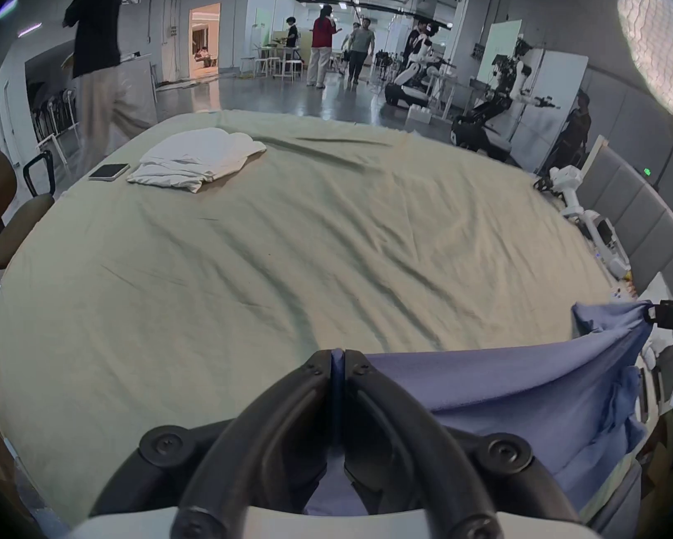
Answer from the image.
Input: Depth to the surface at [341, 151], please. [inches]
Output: Approximately 20.1 in.
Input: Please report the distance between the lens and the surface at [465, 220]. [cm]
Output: Approximately 40.7 cm.
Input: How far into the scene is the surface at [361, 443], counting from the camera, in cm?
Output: Approximately 7.7 cm.
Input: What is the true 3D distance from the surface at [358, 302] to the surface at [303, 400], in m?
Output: Approximately 0.194 m.
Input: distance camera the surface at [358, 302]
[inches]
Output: Approximately 10.4 in.
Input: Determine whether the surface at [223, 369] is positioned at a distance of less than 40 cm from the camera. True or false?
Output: True.
